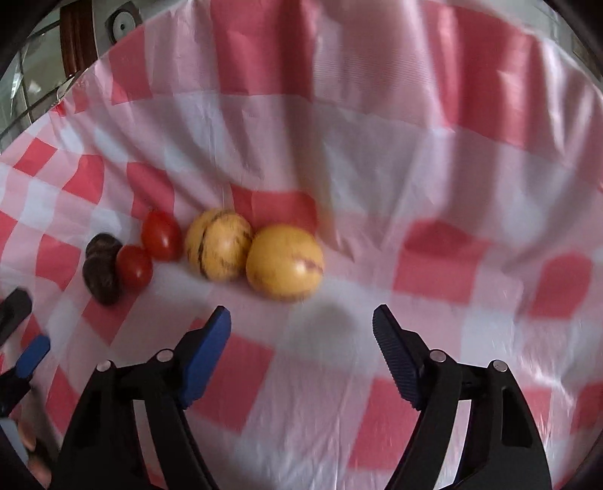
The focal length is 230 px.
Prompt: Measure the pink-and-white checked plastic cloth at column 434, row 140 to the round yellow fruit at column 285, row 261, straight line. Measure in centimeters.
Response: 8.6 cm.

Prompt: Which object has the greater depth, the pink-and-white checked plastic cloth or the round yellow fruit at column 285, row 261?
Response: The round yellow fruit.

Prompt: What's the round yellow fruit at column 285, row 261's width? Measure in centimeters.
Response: 4.0 cm.

